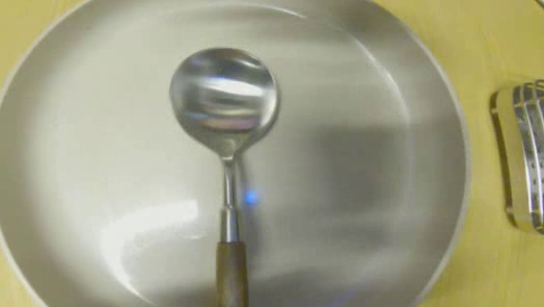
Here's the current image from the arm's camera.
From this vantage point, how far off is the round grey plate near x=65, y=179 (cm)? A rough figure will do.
15 centimeters.
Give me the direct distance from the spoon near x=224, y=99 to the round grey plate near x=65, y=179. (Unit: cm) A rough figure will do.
9 centimeters.
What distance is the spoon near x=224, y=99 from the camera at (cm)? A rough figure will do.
16 centimeters.
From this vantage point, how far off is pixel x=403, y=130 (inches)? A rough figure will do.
7 inches.
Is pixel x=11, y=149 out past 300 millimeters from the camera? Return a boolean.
False
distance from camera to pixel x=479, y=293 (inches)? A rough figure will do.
7 inches.
